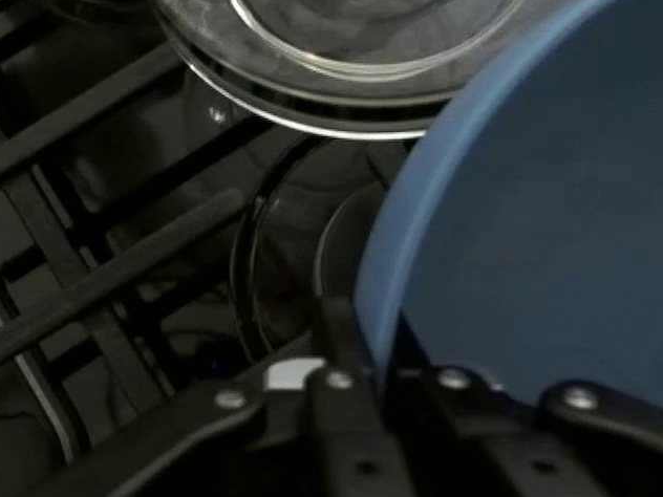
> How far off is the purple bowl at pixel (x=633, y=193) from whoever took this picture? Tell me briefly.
In this image, the depth of the purple bowl at pixel (x=633, y=193) is roughly 8.3 inches.
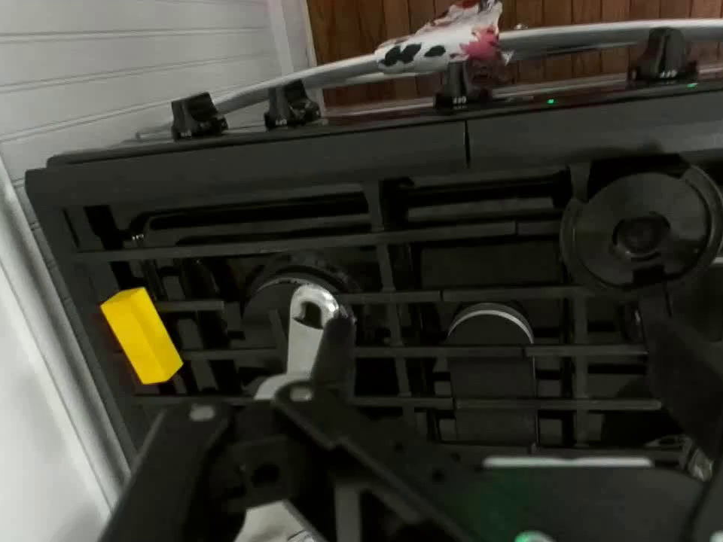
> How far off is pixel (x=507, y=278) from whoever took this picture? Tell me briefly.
In this image, the depth of pixel (x=507, y=278) is roughly 16.6 inches.
